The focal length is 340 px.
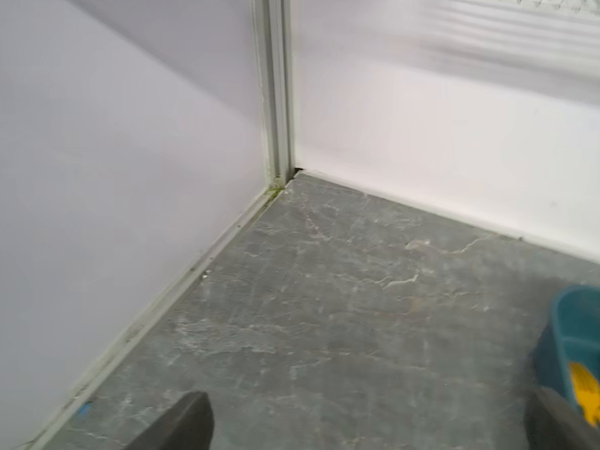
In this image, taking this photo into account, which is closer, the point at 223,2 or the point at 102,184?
the point at 102,184

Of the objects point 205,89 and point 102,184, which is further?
point 205,89

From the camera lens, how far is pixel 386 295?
364mm

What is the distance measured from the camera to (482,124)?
39.4cm

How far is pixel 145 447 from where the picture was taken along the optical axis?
3.16 inches

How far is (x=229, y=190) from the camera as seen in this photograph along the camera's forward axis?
1.520 feet

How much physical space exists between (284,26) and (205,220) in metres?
0.25

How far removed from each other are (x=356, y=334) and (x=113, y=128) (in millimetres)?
272

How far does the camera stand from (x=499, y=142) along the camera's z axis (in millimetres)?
396

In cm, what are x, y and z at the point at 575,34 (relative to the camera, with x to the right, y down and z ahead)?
(28.7, -18.6, 30.5)

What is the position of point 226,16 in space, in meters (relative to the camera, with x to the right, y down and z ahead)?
(-0.075, -0.210, 0.384)

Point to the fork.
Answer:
[586,392]

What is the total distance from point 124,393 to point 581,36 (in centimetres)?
53.3

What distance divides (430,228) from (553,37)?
243 millimetres

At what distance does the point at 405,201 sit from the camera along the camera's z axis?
49.1 centimetres

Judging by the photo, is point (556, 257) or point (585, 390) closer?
point (585, 390)

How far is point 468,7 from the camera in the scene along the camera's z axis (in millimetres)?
338

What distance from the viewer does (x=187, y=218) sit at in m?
0.41
